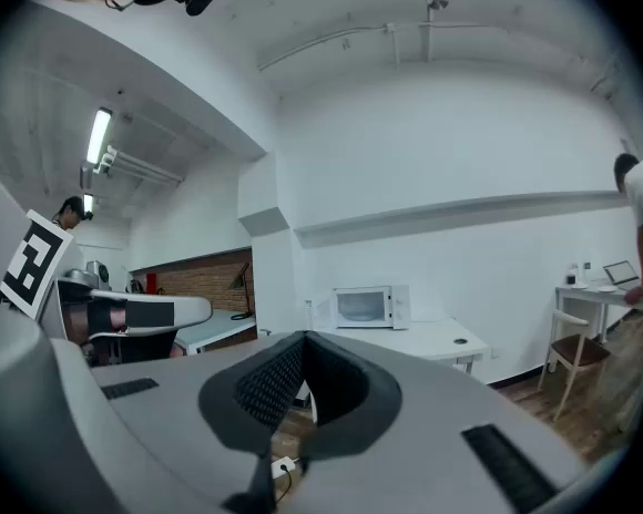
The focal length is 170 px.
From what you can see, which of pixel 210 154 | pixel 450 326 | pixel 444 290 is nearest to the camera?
pixel 450 326

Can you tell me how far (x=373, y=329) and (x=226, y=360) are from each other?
1015 mm

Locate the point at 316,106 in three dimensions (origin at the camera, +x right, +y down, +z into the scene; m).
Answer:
(-0.028, -1.442, 1.267)

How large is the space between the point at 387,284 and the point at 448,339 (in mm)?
579

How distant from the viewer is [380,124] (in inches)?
42.31

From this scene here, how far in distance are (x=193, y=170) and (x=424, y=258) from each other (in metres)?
3.13

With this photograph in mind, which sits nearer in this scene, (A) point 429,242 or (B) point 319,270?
(A) point 429,242

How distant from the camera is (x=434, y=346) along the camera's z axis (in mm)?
633

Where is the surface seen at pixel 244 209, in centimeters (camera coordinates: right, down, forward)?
(-62.2, -37.9, 124.0)

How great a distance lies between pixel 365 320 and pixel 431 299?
52.5 centimetres

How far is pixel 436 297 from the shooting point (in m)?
1.07

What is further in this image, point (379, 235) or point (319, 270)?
point (319, 270)

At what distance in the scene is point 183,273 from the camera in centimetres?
210.2

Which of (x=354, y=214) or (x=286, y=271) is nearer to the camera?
(x=354, y=214)

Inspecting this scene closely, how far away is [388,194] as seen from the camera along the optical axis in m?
1.05

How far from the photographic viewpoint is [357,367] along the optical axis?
0.233ft

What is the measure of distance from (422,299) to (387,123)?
1.37 m

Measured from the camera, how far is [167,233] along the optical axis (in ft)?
6.83

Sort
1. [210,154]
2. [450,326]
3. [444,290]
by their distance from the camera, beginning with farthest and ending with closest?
[210,154]
[444,290]
[450,326]

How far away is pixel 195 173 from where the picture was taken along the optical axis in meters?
1.93

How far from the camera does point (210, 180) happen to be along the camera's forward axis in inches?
69.77

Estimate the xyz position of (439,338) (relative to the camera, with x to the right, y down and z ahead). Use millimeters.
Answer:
(573, 398, 687)

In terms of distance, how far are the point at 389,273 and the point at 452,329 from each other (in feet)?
1.84
